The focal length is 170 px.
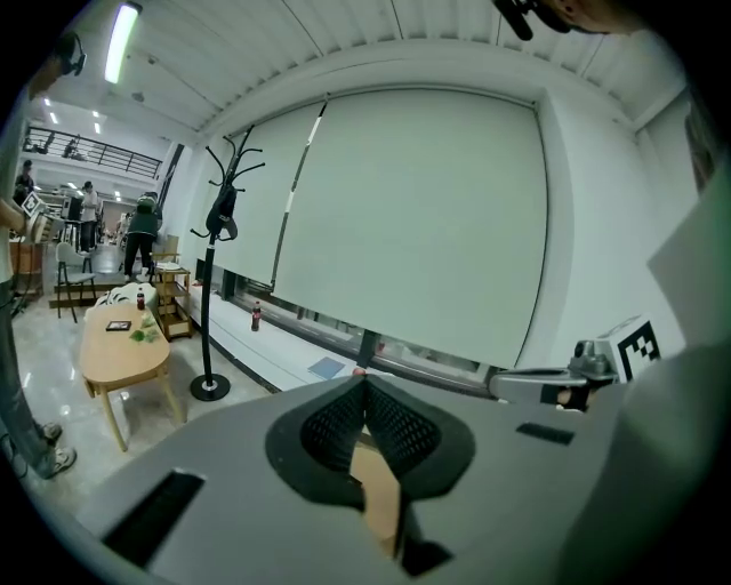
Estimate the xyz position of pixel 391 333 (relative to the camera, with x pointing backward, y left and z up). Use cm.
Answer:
(-98.3, -14.7, -23.8)

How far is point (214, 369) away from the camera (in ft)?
3.502

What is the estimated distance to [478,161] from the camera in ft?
2.514

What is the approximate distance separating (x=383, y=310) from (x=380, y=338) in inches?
11.41

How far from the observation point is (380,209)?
3.159ft

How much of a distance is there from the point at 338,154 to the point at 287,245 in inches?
29.83

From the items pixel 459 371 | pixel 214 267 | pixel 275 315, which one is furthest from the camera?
pixel 214 267

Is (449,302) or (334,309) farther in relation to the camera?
(334,309)

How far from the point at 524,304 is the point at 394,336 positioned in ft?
2.514

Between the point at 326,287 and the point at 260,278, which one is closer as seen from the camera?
the point at 326,287

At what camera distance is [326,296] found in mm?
1102

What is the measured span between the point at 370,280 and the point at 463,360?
828mm

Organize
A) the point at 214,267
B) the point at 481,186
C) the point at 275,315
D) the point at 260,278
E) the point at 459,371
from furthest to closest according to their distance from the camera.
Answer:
1. the point at 214,267
2. the point at 275,315
3. the point at 260,278
4. the point at 459,371
5. the point at 481,186

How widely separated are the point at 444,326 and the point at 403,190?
2.684 feet

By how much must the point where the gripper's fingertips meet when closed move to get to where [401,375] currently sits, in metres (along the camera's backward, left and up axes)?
(-0.965, -0.229, -0.503)

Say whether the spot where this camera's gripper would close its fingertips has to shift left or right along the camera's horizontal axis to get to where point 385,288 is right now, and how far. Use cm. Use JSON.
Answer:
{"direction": "right", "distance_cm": 10.4}

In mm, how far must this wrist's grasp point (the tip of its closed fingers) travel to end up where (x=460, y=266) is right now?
912

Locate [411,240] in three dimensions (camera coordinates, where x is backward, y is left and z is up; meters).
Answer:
(-0.920, -0.255, 0.290)

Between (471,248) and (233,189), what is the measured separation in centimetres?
135.8

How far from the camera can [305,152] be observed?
3.666 feet

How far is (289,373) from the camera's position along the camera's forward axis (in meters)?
1.001

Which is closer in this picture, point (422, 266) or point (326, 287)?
point (422, 266)

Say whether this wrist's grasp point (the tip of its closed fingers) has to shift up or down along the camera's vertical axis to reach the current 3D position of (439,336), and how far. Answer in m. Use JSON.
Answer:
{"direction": "down", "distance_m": 0.193}

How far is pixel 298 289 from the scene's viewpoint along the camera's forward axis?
1168 millimetres

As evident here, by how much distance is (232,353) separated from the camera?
1.214 metres

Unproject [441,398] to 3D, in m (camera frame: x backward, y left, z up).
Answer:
(-0.069, -0.035, -0.050)

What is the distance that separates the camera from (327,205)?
1070 mm
